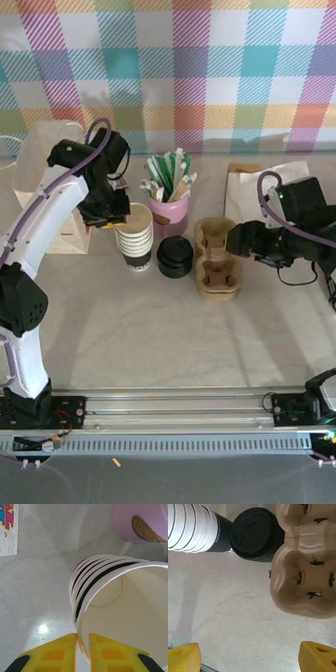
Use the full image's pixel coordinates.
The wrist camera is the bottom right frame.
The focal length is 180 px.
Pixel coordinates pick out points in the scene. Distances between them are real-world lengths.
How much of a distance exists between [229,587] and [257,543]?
0.556ft

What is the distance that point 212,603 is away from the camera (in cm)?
45.6

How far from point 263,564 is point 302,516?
12.5 centimetres

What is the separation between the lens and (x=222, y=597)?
436mm

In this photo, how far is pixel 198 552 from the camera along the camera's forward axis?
0.477 meters

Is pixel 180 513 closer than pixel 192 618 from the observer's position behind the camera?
Yes

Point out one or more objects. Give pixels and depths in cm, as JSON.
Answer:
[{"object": "carrier", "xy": [316, 543], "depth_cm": 22.8}]

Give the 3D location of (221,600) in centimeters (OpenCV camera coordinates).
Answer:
(-7.4, 3.0, 43.7)

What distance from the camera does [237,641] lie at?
1.360 ft

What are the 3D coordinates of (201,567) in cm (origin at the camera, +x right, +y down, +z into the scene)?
(-13.4, -5.5, 47.2)

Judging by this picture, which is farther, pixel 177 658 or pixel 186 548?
pixel 186 548

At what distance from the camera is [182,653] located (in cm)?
7.7

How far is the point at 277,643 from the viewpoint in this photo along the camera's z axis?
35.9 cm

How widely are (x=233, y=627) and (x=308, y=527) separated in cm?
28.0

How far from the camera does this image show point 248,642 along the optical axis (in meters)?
0.399

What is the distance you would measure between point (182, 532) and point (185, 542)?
20 mm

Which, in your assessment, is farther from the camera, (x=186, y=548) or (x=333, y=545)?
(x=186, y=548)

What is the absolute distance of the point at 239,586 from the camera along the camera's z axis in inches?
15.93
